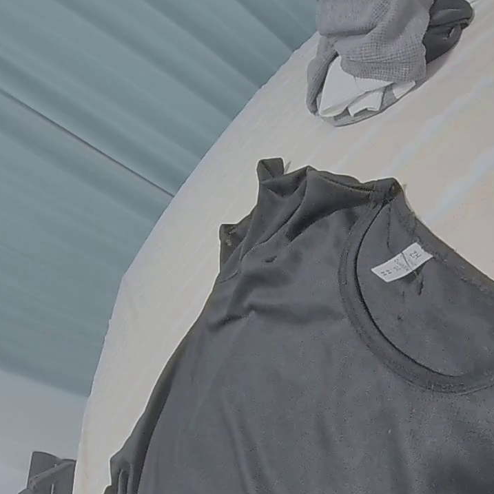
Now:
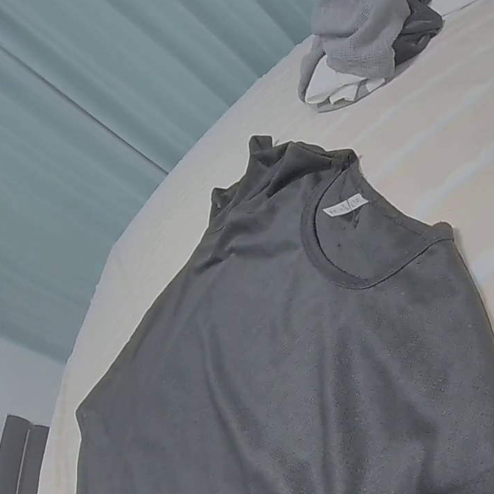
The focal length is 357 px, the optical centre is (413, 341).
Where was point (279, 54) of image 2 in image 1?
[278, 62]
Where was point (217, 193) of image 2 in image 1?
[225, 229]
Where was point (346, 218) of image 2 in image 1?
[406, 281]
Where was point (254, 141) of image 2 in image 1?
[262, 167]
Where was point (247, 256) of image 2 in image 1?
[272, 319]
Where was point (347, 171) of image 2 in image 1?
[390, 206]
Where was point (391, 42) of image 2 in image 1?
[421, 37]
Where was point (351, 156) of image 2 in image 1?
[394, 186]
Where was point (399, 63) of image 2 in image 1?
[430, 61]
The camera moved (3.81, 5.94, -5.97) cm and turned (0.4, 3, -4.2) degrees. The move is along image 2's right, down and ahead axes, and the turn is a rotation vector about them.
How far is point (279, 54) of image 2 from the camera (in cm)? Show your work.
Same point in image 1: (278, 62)
Lens distortion: too large to triangulate
Depth by eye ≈ 113.5 cm
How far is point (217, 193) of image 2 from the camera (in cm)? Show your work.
Same point in image 1: (225, 229)
Lens distortion: too large to triangulate
Depth by eye ≈ 43.7 cm
